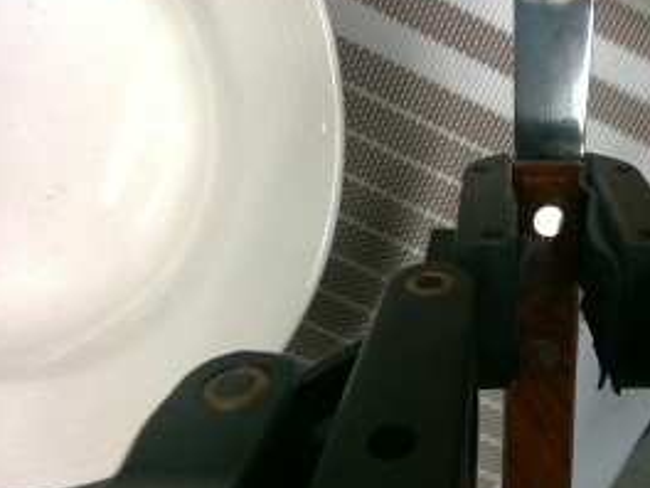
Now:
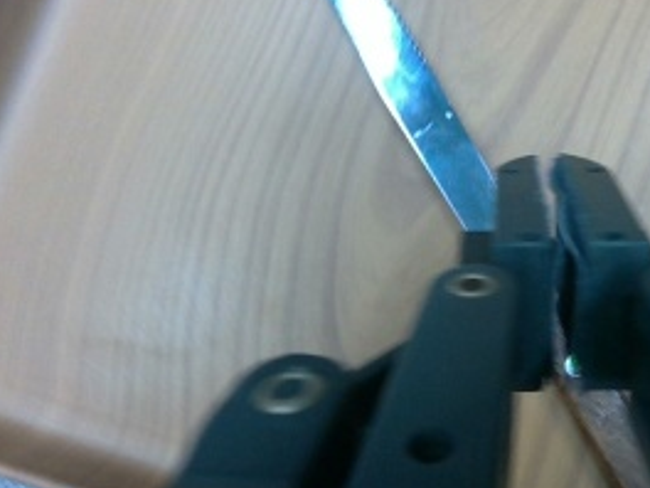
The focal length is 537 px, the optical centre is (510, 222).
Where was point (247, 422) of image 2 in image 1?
on the gripper
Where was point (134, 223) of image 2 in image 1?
out of view
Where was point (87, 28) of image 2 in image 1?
out of view
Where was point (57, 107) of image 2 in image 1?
out of view
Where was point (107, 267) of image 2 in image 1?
out of view
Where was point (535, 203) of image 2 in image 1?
on the gripper
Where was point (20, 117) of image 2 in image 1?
out of view
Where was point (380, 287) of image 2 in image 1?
out of view
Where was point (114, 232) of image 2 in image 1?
out of view
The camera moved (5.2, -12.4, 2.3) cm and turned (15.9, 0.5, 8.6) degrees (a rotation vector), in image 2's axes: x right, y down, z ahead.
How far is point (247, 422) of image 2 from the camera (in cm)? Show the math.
Match in image 1: it moves with the camera, so can't triangulate
Depth ≈ 5.4 cm
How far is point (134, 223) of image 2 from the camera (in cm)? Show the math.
Match in image 1: out of view, so can't triangulate
Depth ≈ 14.6 cm
